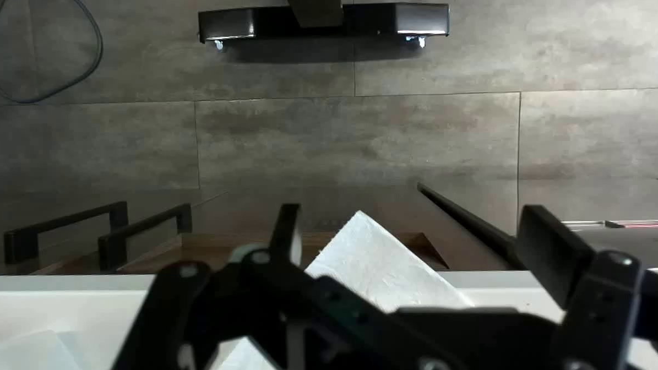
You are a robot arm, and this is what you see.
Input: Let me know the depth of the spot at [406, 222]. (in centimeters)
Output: 60.6 centimeters.
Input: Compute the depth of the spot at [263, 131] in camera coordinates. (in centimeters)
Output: 110.1 centimeters.
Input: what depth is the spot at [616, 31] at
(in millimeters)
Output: 1042 millimeters.
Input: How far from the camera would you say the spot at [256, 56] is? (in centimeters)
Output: 107.6 centimeters.
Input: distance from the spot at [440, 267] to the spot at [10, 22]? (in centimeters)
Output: 129.9 centimeters.
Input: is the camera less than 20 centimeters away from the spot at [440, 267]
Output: Nope.
